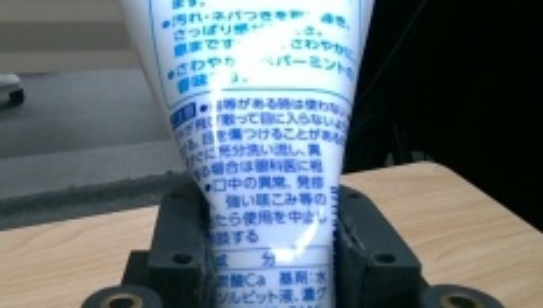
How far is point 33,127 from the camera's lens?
4.921ft

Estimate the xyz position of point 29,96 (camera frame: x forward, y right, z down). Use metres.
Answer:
(1.653, -0.824, -0.197)

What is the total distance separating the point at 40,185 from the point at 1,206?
0.412 ft

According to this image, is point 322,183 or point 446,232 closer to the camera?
point 322,183

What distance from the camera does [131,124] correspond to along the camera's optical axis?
5.377 ft

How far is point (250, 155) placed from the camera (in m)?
0.092

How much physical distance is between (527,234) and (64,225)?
1.394ft

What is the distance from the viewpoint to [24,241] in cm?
35.1

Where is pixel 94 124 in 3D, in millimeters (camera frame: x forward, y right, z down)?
(1586, -571, -95)

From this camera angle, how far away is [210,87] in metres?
0.094

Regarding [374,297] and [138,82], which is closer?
[374,297]

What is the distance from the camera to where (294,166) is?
93 millimetres

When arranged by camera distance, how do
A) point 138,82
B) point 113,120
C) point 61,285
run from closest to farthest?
1. point 61,285
2. point 113,120
3. point 138,82

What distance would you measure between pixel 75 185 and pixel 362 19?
1.315m

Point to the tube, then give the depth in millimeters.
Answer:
(262, 150), 92 millimeters

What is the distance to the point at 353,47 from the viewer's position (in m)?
0.101

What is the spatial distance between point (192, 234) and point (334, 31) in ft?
0.153

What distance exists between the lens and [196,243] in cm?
8.0
